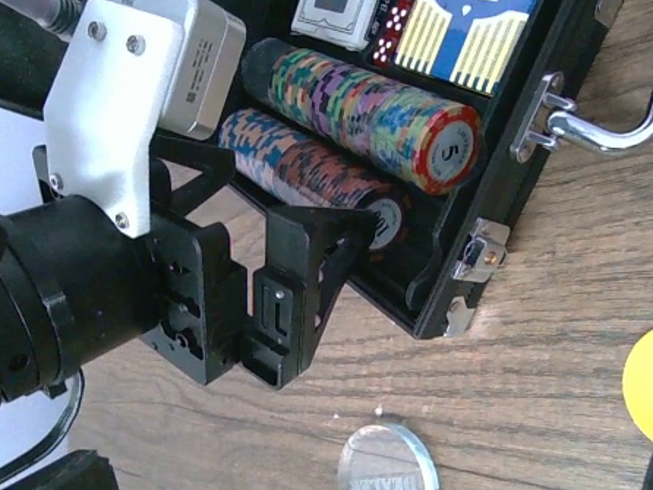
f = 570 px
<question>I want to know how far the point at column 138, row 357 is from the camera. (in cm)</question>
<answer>52.5 cm</answer>
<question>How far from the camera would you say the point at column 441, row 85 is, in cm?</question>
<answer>25.8 cm</answer>
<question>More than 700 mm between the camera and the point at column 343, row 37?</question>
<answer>No</answer>
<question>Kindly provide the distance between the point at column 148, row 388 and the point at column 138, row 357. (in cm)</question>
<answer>3.5 cm</answer>
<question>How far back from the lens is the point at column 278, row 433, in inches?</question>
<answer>14.0 in</answer>
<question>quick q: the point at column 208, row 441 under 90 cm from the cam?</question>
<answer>Yes</answer>
